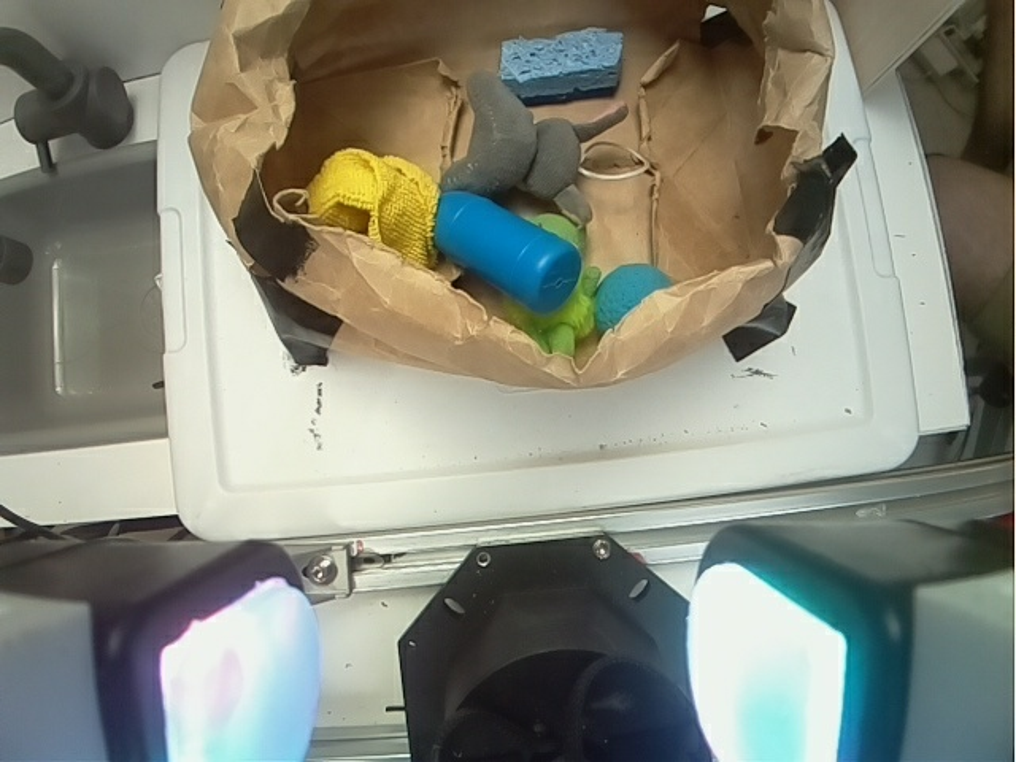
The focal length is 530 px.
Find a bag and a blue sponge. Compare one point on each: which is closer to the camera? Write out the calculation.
Bag: at (477, 340), depth ≈ 15.5 cm
Blue sponge: at (561, 62), depth ≈ 26.7 cm
Depths: 15.5 < 26.7
Closer to the camera: bag
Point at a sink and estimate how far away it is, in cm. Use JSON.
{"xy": [80, 318], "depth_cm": 33.1}
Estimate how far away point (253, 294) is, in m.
0.286
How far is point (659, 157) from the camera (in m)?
0.278
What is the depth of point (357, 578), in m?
0.273
